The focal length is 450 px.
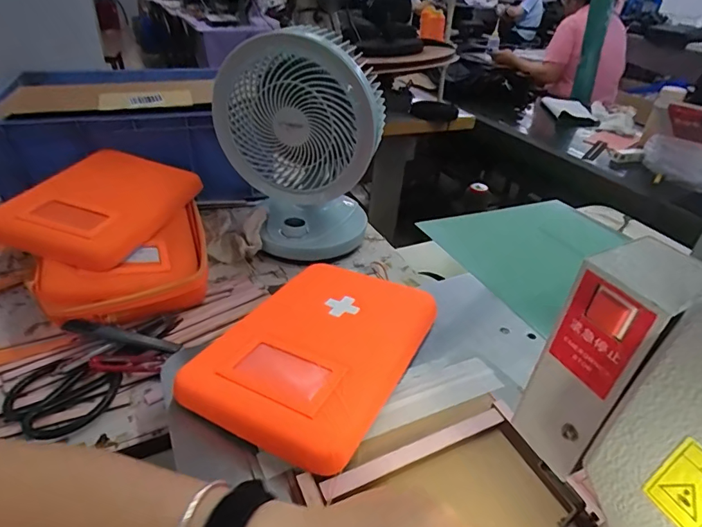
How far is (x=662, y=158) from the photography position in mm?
1183

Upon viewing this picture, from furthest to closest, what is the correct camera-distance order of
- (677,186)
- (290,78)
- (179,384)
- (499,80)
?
(499,80), (677,186), (290,78), (179,384)

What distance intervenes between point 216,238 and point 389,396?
0.393 meters

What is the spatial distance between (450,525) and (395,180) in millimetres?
1491

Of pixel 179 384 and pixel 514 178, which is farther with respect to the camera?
pixel 514 178

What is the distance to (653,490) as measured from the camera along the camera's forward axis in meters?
0.186

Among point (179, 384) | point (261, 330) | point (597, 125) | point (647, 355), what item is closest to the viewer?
point (647, 355)

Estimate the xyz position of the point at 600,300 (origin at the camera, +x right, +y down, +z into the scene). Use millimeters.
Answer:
(110, 16, 198)

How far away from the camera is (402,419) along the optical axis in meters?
0.411

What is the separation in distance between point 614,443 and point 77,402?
0.486 m

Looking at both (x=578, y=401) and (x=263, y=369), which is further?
(x=263, y=369)

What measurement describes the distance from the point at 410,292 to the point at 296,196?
0.263 meters

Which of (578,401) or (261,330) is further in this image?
(261,330)

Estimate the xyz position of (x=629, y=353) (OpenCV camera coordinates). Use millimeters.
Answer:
(120, 39, 193)

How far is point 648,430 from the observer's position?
7.30 inches

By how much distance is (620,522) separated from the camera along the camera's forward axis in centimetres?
20.7

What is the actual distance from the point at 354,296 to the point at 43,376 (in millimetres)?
345

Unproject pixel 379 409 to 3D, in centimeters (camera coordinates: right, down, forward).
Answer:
(2.6, 13.1, 40.2)

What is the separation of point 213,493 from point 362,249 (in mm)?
538

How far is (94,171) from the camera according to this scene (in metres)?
0.653

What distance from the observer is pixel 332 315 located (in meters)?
0.490

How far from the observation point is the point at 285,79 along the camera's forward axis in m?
0.561

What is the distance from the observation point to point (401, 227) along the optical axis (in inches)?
68.37
